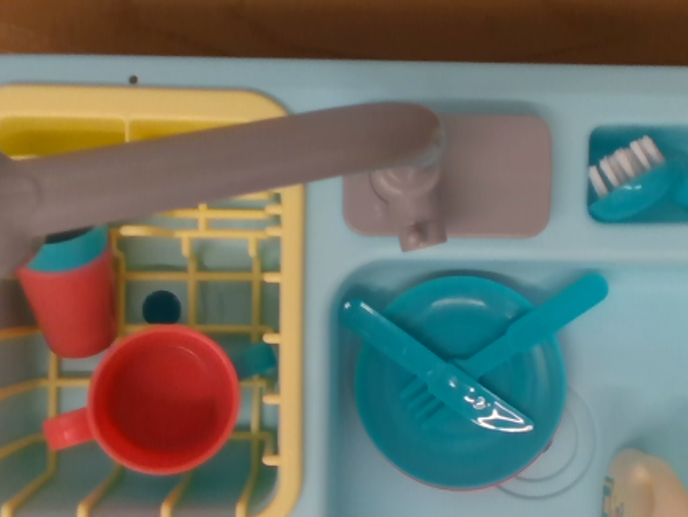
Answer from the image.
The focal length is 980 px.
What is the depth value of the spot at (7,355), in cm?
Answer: 42.7 centimetres
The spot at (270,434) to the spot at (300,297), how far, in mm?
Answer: 85 millimetres
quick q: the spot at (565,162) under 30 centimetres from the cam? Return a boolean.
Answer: false
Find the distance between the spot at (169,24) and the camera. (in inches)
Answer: 19.9 inches
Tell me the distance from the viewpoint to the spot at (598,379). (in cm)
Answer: 46.2 centimetres
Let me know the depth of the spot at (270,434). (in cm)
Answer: 44.8 centimetres
